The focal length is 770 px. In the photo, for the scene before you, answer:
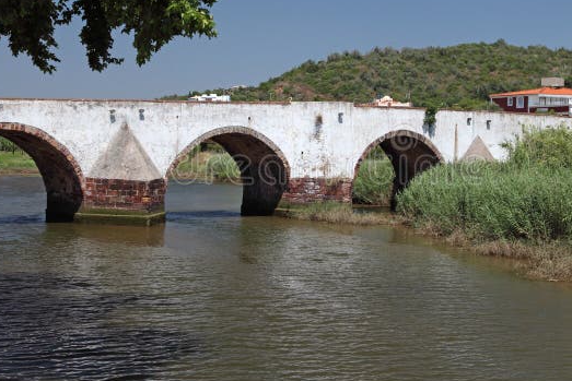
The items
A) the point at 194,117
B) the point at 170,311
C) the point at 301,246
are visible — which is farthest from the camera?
the point at 194,117

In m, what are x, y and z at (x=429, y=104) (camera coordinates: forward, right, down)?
(29.15, 5.47, -3.30)

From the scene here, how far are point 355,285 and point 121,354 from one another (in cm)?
611

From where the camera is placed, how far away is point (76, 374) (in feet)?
32.0

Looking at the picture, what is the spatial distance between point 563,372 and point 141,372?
213 inches

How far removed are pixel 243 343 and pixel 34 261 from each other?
821 centimetres

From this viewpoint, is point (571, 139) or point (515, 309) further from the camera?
point (571, 139)

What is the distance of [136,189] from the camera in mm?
23787

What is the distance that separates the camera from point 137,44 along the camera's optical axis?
7.74 m

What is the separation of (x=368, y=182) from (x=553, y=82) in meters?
40.5

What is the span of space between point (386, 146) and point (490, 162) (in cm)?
509

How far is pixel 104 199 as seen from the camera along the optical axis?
23.9 metres

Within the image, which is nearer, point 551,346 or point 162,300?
point 551,346

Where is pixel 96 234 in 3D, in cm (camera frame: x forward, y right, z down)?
(2225, -531, 122)

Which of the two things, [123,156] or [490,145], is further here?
[490,145]

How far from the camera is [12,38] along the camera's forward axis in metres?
9.27

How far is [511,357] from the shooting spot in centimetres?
1062

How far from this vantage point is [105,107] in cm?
2414

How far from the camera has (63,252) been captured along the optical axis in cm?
1904

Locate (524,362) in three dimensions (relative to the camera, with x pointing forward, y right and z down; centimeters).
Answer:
(1036, 321, 233)

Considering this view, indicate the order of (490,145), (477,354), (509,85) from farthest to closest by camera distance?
(509,85), (490,145), (477,354)

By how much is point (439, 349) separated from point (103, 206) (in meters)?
15.1

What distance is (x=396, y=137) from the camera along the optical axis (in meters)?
29.2
